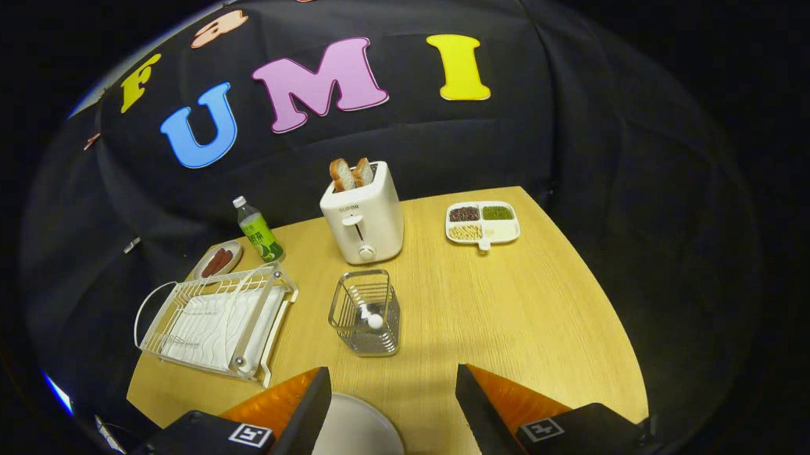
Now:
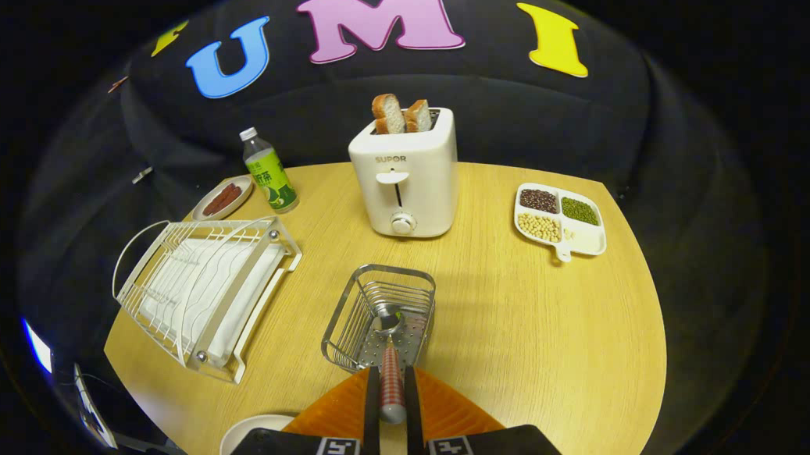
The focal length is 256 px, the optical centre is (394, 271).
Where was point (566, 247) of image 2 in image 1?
[487, 241]
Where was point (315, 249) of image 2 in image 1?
[307, 284]
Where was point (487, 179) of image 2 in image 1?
[425, 209]
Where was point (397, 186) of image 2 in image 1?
[357, 226]
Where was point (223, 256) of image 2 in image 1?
[235, 302]
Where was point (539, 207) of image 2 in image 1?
[464, 219]
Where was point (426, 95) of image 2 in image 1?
[366, 150]
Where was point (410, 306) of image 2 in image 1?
[383, 301]
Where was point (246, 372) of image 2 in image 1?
[272, 378]
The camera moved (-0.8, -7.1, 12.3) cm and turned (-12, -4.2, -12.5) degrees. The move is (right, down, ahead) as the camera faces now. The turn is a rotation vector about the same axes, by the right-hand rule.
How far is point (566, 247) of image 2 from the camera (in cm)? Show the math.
In image 1: (487, 241)
Lens distortion: too large to triangulate
Depth ≈ 28.0 cm
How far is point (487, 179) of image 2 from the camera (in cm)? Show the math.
In image 1: (425, 209)
Lens distortion: too large to triangulate
Depth ≈ 42.9 cm
